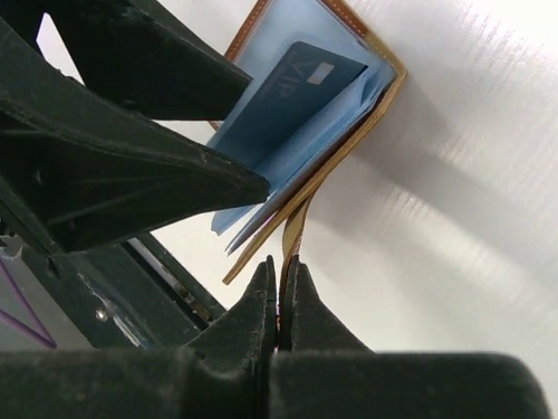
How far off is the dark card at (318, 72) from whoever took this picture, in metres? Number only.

0.170

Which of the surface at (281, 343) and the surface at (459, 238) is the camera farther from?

surface at (459, 238)

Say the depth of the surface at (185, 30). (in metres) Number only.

0.172

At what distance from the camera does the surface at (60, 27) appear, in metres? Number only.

0.161

